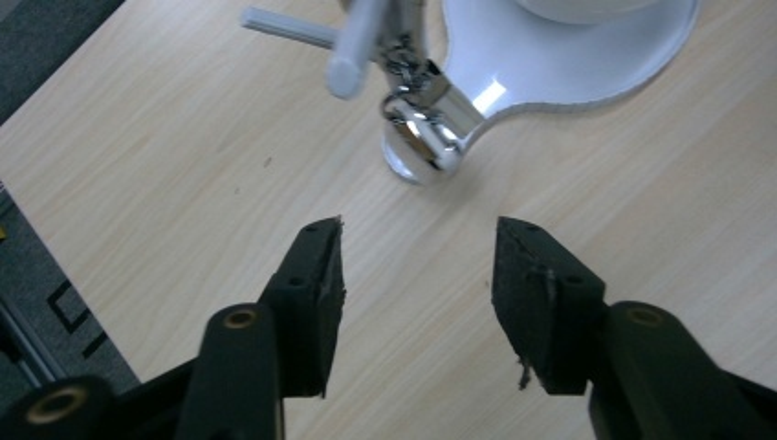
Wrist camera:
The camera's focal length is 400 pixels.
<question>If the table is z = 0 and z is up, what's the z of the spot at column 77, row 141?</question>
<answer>about 0 mm</answer>
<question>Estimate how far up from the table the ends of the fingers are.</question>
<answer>about 173 mm</answer>
